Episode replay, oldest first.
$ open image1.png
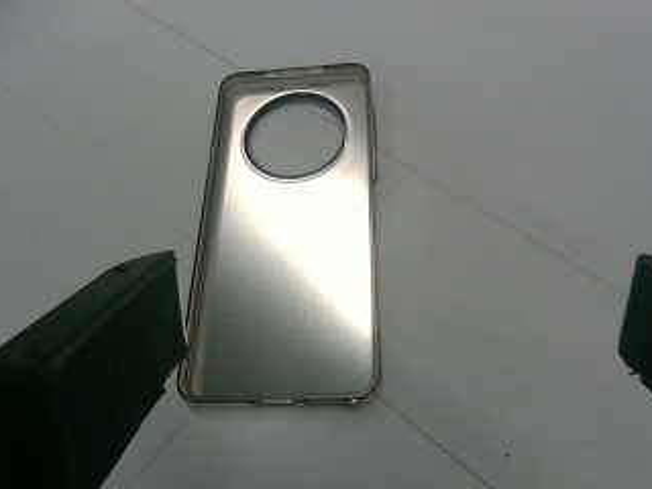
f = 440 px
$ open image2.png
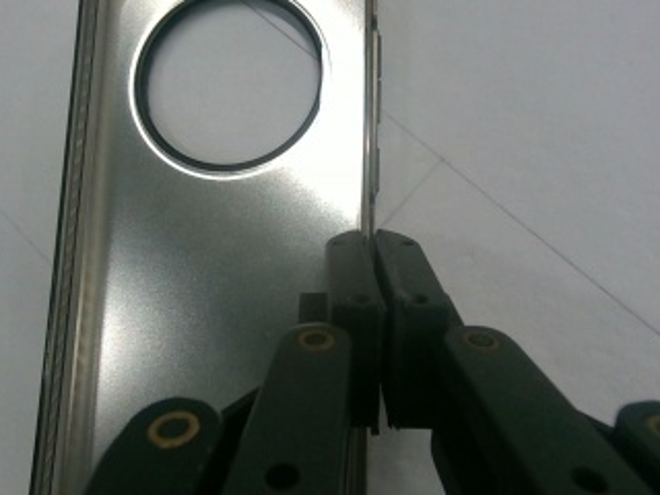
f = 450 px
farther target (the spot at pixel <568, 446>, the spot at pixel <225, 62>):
The spot at pixel <225, 62>.
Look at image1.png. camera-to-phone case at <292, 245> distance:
20.5 cm.
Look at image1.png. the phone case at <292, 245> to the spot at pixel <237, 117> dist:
8.5 cm.
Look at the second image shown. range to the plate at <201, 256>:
10.0 cm.
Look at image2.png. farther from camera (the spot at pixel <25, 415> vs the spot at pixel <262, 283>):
The spot at pixel <25, 415>.
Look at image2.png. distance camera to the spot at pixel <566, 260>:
11.1 cm.
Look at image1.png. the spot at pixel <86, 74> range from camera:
27.6 cm.
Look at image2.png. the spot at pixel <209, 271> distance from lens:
10.0 cm.
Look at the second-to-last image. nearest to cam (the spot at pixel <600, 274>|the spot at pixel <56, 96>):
The spot at pixel <600, 274>.
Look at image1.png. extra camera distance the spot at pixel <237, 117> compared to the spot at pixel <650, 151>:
4.6 cm.
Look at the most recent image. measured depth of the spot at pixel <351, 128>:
10.7 cm.
